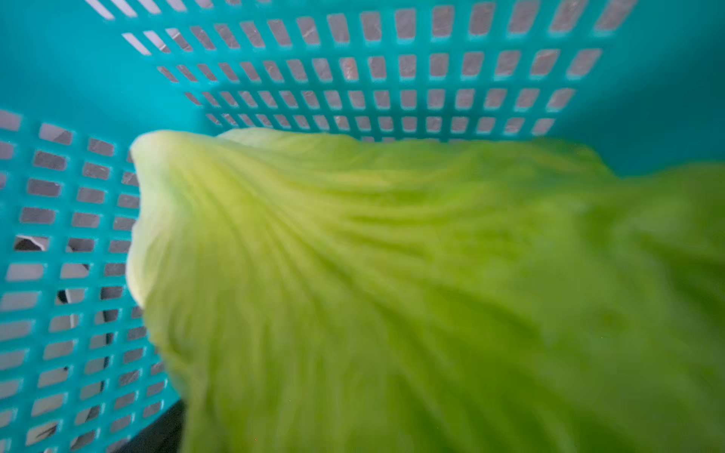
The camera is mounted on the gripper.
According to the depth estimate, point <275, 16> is 8 centimetres from the camera.
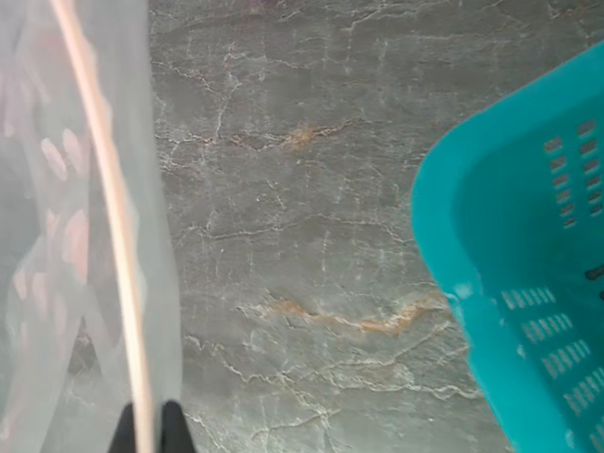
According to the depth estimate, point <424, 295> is 30 centimetres from the camera.
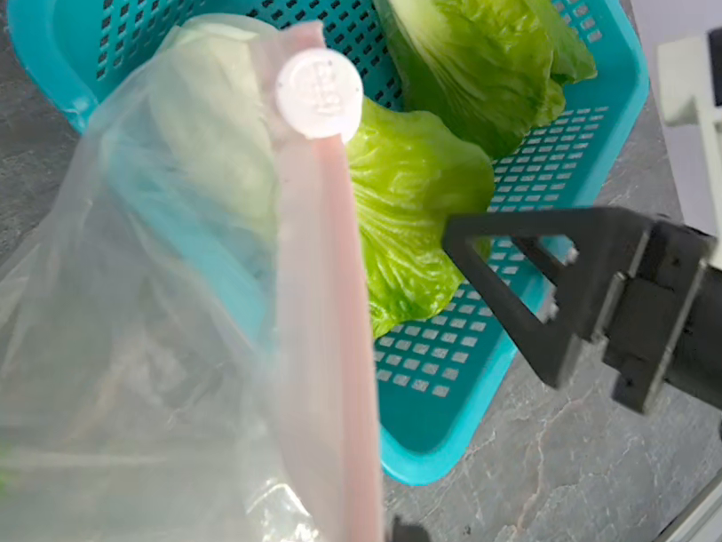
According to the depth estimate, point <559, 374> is 21 centimetres from the camera.
